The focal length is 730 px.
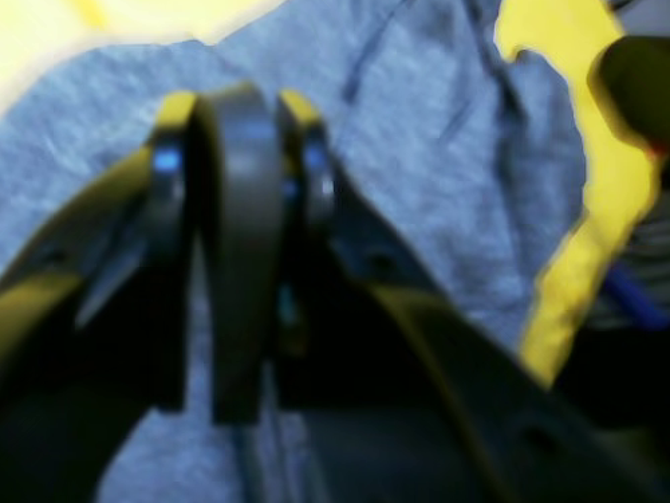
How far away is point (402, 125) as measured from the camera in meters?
0.278

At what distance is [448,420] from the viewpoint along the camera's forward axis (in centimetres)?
6.8

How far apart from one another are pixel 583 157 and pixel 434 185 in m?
0.120

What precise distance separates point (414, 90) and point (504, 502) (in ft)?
0.801

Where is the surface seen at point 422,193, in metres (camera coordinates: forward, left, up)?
(0.279, -0.031, 0.022)

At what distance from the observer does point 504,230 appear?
1.005 feet

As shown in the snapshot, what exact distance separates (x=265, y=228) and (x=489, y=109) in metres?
0.247

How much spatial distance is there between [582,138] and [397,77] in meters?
0.127

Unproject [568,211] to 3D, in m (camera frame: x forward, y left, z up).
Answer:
(0.349, -0.104, 0.019)

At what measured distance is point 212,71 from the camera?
229 mm

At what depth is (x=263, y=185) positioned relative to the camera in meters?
0.093

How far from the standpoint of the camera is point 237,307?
9.9cm

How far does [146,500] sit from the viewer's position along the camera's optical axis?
0.176m

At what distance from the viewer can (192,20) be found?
0.243 meters

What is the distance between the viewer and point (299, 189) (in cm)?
9.7

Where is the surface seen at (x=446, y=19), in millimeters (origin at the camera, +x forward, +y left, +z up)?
(303, -45, 96)

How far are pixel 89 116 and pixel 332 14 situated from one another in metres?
0.123

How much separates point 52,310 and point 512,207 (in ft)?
0.874
